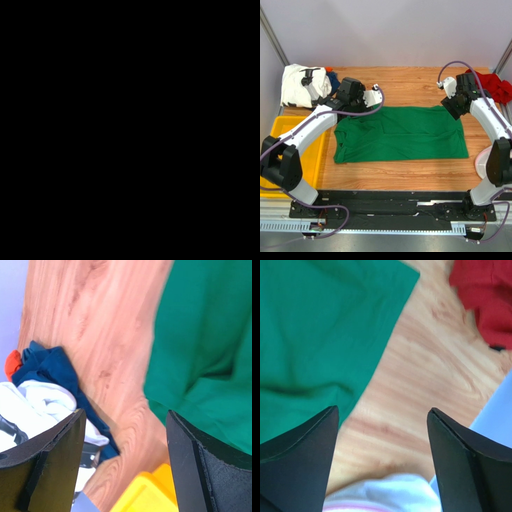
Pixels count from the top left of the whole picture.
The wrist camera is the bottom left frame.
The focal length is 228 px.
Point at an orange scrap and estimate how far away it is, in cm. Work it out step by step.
Pixel: (11, 364)
Endpoints: (5, 374), (19, 352)
Size in pixels = sqrt((19 - 5)^2 + (374 - 352)^2) = 26 px
True size: about 4.9 cm
Depth = focal length * true size / size in pixels = 228 * 4.9 / 26 = 43.0 cm
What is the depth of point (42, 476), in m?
0.07
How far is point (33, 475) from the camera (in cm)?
6.8
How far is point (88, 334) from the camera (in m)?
0.37
